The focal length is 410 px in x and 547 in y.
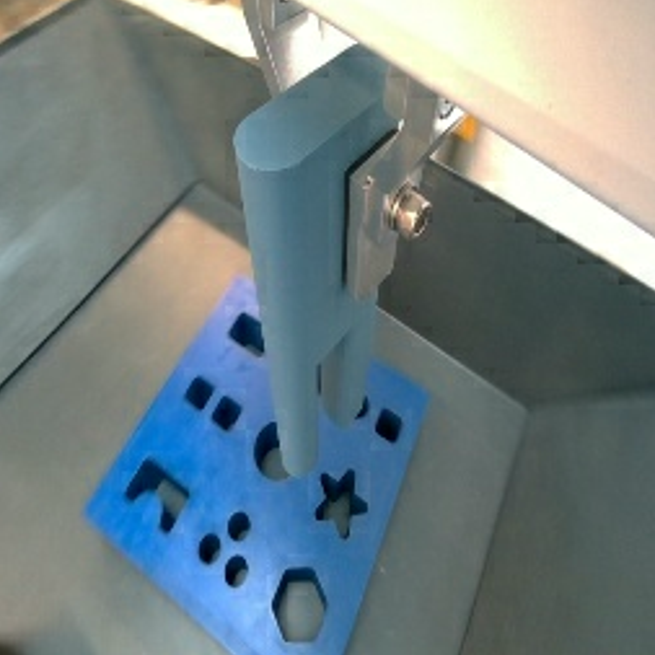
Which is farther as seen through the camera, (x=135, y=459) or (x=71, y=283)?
(x=71, y=283)

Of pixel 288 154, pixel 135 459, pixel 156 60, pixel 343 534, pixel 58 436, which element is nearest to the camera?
pixel 288 154

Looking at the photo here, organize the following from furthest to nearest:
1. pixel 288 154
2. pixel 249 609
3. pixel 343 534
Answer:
pixel 343 534 > pixel 249 609 > pixel 288 154

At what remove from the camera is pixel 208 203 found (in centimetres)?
56.3

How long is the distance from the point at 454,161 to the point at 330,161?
1.212 ft

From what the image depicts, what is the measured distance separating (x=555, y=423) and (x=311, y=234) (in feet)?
1.310

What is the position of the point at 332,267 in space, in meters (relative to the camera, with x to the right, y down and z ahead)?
(0.002, -0.015, 0.134)

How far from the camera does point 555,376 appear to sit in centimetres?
42.1

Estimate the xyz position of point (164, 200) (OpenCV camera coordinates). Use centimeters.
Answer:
(-22.4, -13.1, 54.9)

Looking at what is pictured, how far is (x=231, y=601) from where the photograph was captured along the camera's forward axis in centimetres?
31.6

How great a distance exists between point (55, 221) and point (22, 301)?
0.258 feet

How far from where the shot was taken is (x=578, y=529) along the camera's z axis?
1.128 ft

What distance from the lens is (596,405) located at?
401mm

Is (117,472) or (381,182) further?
(117,472)

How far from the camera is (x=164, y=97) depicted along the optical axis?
541 mm

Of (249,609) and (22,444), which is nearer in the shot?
(249,609)

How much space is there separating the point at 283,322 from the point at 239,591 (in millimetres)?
250

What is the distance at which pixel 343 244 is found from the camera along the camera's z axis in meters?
0.131

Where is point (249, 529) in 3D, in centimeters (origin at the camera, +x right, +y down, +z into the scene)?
(-6.6, 12.8, 34.0)

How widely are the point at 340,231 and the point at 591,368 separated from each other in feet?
1.227

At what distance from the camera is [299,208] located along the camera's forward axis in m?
0.109

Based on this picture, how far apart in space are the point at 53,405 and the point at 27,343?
0.219ft

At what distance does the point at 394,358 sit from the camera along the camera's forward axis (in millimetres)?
474
